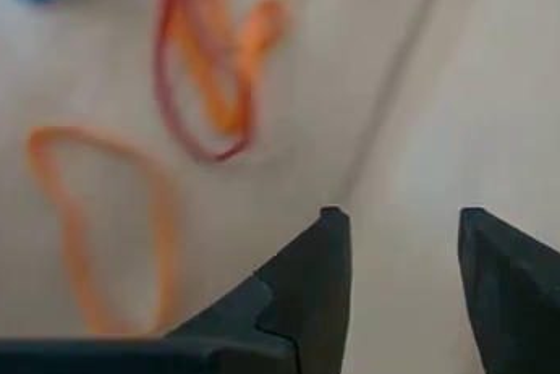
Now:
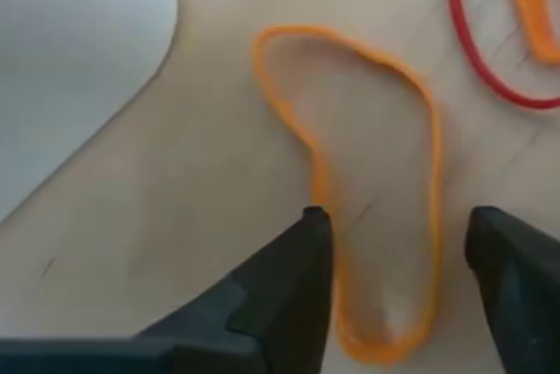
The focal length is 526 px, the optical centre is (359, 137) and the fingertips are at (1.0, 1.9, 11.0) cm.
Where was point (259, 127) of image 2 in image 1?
[38, 206]
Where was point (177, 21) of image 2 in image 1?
out of view
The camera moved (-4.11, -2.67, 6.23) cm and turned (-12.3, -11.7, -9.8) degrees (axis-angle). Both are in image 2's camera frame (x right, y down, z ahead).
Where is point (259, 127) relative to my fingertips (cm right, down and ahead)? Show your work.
Same point in image 1: (38, 206)
Lens distortion: small
With the camera's turn undone = (38, 206) rotated by (12.3, 11.7, 9.8) degrees = (172, 50)
Shift in x = 172 − 259 = -87 px
Pixels from centre = 172 − 359 = -187 px
Depth = (focal length × move right − pixels from centre × move ahead) / shift = (526 × (-4.11) − (-187) × 6.23) / (-87) = (-2161.86 − (-1165.01)) / (-87) = -996.85 / (-87) = 11.5 cm
Right of the camera = (x − centre x) × depth / focal length = (259 − 359) × 11.5 / 526 = -2.2 cm
Down from the camera = (y − centre y) × depth / focal length = (127 − 137) × 11.5 / 526 = -0.2 cm
Offset = (right, down, depth) − fingertips = (-2.2, -0.2, 11.5) − (1.0, 1.9, 11.0) = (-3.2, -2.1, 0.5) cm
Between the fingers? no
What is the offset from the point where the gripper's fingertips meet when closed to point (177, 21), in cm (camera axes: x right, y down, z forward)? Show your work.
Same point in image 1: out of view, so can't triangulate
Depth ≈ 11.6 cm
Right of the camera = (x − centre x) × depth / focal length = (177 − 359) × 11.6 / 526 = -4.0 cm
Down from the camera = (y − centre y) × depth / focal length = (21 − 137) × 11.6 / 526 = -2.6 cm
Offset = (right, down, depth) − fingertips = (-4.0, -2.6, 11.6) − (1.0, 1.9, 11.0) = (-5.0, -4.5, 0.6) cm
Between the fingers? no
